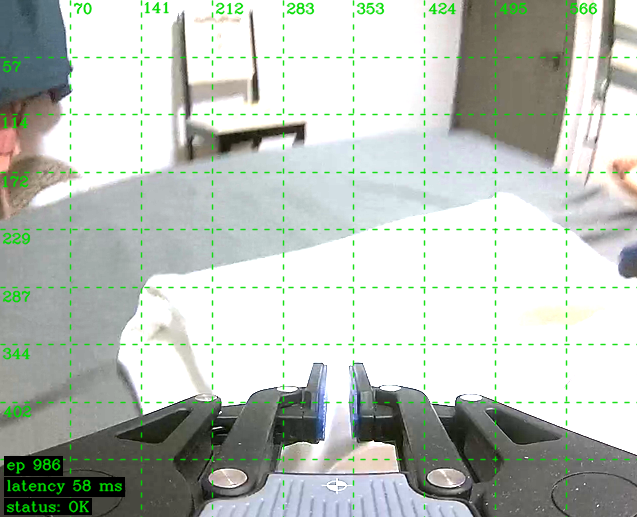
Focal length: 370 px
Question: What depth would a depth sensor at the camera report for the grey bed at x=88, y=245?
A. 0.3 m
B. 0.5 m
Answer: A.

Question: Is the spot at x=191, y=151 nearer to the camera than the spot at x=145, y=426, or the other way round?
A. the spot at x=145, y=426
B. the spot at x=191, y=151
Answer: A.

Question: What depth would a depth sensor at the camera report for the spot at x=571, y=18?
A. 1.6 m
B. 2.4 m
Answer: A.

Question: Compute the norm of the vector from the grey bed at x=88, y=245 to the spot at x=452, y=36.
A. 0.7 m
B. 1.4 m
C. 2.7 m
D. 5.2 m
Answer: C.

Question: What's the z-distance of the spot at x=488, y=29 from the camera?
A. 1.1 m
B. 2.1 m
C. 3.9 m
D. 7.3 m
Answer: B.

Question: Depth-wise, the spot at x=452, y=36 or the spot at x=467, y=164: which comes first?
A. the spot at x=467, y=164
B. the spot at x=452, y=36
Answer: A.

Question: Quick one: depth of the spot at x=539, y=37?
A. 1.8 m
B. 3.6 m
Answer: A.

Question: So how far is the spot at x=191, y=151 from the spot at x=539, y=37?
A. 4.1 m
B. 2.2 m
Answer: B.

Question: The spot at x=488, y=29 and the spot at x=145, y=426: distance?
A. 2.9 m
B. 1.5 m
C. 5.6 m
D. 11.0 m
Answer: A.

